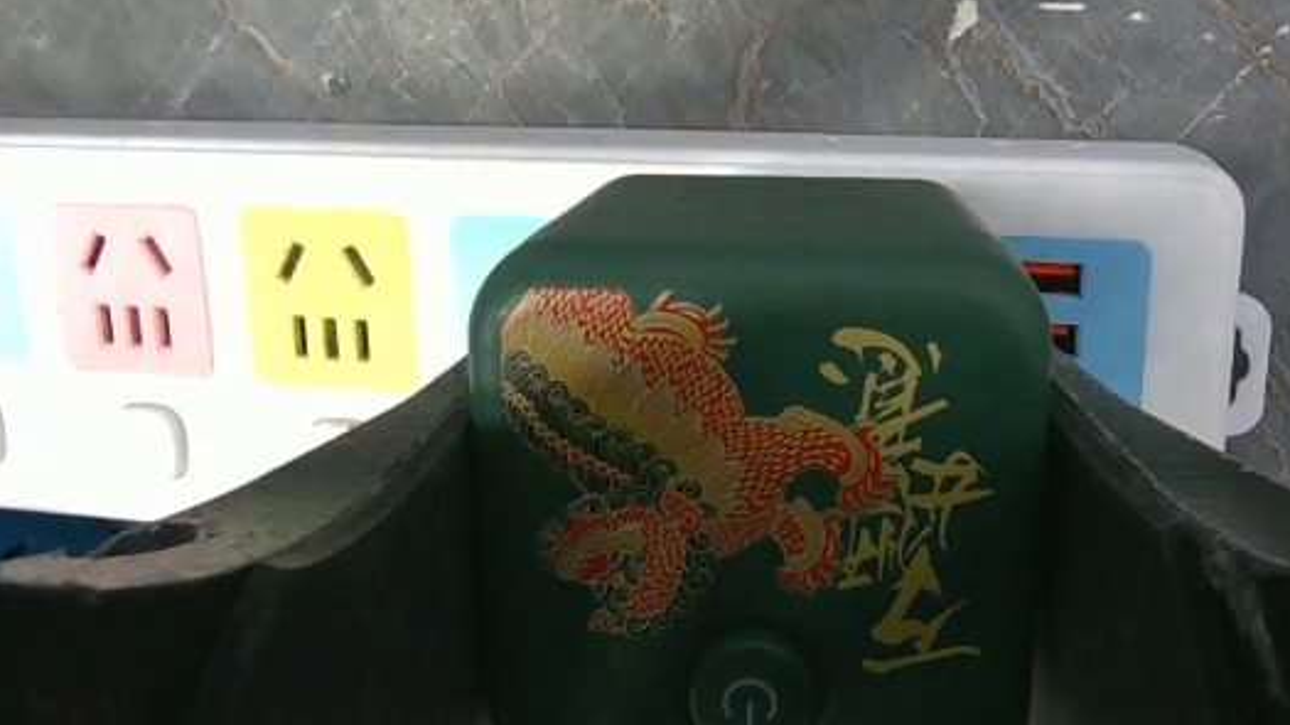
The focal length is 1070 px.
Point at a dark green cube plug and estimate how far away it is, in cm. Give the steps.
Pixel: (765, 340)
Opposite edges: (475, 474), (1040, 483)
Size in pixels = √((1040 - 475)² + (483 - 474)²) = 565 px
Physical size ≈ 5.5 cm
Depth = focal length · physical size / size in pixels = 1070 · 5.5 / 565 = 10.4 cm
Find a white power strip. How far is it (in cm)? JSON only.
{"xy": [77, 313], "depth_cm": 20.3}
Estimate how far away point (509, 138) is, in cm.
19.2
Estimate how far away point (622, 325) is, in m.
0.10
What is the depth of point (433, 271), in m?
0.19
